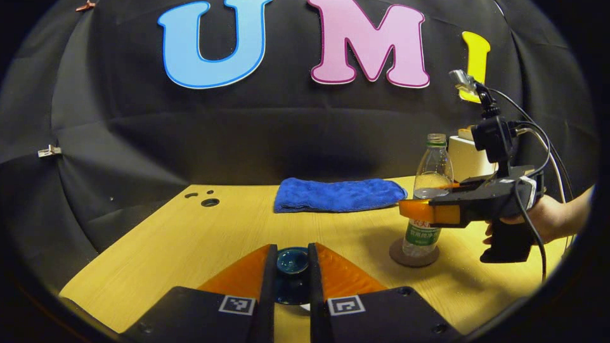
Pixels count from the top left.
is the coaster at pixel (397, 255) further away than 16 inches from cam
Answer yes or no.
no
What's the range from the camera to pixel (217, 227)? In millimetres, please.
410 millimetres
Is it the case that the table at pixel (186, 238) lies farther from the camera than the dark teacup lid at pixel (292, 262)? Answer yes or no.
yes
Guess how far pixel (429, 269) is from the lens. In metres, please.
0.250 metres
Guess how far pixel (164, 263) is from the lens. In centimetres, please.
26.0 centimetres
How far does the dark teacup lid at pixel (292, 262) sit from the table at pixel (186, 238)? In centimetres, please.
34.4 centimetres
